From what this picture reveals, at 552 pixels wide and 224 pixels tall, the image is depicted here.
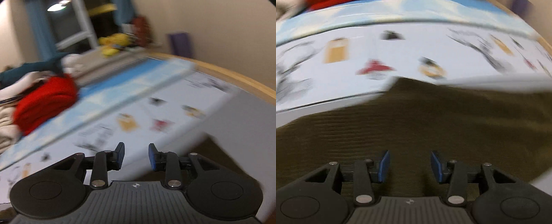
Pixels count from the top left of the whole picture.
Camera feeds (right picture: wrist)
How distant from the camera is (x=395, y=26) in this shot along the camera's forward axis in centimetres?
46.6

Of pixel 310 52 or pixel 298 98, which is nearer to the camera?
pixel 298 98

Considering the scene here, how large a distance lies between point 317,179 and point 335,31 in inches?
19.52

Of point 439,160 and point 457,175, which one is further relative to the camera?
point 439,160

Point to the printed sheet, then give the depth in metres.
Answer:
[351, 76], 0.312 metres

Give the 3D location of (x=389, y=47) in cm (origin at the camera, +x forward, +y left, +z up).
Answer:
(38.7, 6.5, 17.0)

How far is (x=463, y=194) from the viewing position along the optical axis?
0.06 meters

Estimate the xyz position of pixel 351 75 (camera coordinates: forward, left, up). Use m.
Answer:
(0.313, 0.135, 0.081)

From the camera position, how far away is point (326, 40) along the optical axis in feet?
1.25

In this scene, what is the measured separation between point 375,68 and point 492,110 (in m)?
0.26

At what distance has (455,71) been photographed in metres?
0.37

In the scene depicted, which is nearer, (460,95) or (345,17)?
(460,95)

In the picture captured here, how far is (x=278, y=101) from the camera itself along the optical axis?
246 mm

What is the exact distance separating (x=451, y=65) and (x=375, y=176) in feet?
1.16

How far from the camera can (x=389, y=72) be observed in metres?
0.33

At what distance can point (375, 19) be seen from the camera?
1.565 ft

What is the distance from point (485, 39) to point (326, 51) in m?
0.56

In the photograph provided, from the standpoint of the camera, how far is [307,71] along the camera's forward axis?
11.91 inches
